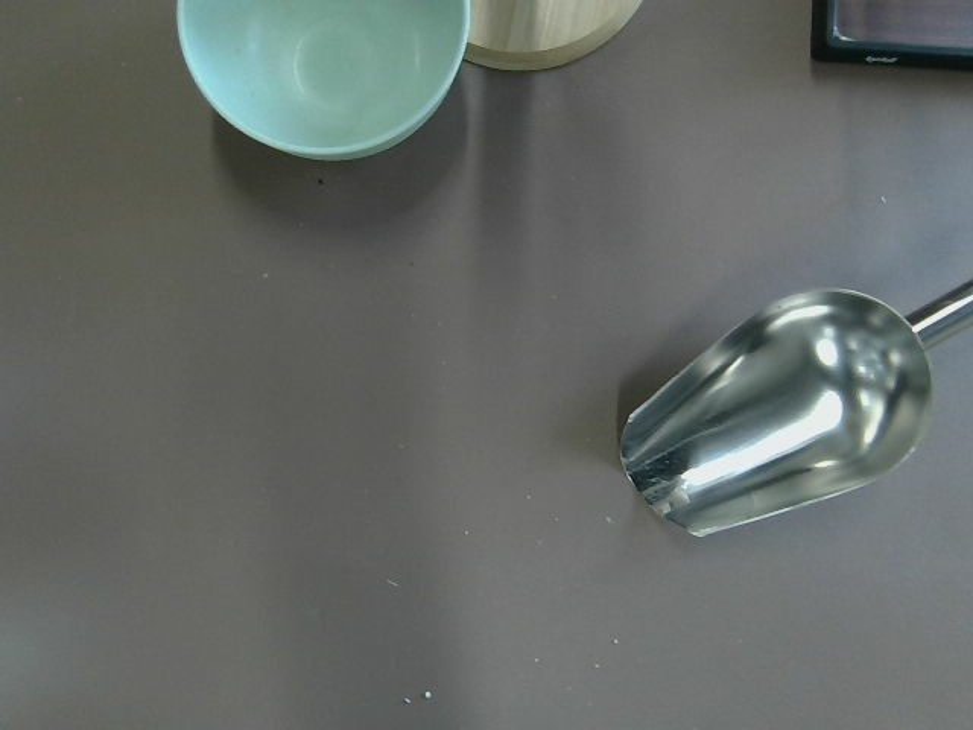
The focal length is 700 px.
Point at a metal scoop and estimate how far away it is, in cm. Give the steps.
Pixel: (806, 403)
Edges: (622, 459), (927, 357)
Size in pixels = √((927 - 622)² + (459 - 357)²) = 322 px
Real size ≈ 14.9 cm
Depth = focal length × real size / size in pixels = 700 × 14.9 / 322 = 32.4 cm
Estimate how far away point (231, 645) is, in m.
0.367
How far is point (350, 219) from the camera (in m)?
0.374
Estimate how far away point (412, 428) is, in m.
0.371
